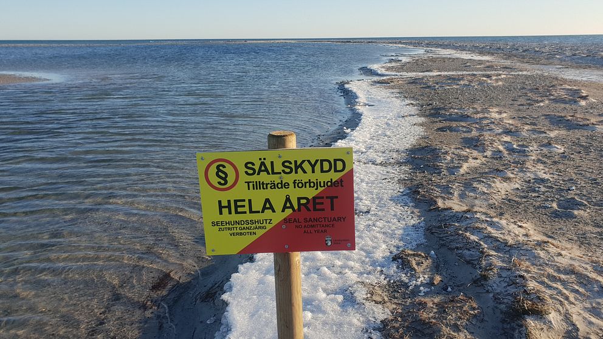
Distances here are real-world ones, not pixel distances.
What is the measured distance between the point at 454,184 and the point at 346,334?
4.26 metres

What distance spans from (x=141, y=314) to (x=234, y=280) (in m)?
1.10

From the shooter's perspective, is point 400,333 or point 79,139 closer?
point 400,333

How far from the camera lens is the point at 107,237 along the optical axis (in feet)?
19.9

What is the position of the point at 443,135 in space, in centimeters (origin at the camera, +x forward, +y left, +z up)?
(1061, -385, 93)

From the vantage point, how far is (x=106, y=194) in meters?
7.52

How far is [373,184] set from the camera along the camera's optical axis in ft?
24.0

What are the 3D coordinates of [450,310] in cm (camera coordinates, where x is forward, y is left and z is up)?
(388, -147, -140)

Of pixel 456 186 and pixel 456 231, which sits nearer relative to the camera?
pixel 456 231

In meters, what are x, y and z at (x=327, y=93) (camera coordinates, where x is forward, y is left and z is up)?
(20.62, -1.40, 4.03)

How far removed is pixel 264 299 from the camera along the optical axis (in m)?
4.34

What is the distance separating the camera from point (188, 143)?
11.0 meters

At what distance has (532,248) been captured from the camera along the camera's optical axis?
187 inches

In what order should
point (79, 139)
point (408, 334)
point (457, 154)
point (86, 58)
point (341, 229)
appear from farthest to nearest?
point (86, 58) → point (79, 139) → point (457, 154) → point (408, 334) → point (341, 229)

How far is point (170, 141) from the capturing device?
36.6 feet

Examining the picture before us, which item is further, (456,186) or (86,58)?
(86,58)

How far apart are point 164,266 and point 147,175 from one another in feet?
11.9

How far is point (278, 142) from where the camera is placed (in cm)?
234

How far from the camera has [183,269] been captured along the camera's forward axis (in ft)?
17.4

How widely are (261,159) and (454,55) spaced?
160ft

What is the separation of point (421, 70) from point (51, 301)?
28355mm

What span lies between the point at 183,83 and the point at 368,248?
2175 cm

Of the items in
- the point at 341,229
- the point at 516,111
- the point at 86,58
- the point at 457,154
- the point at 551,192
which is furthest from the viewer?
the point at 86,58
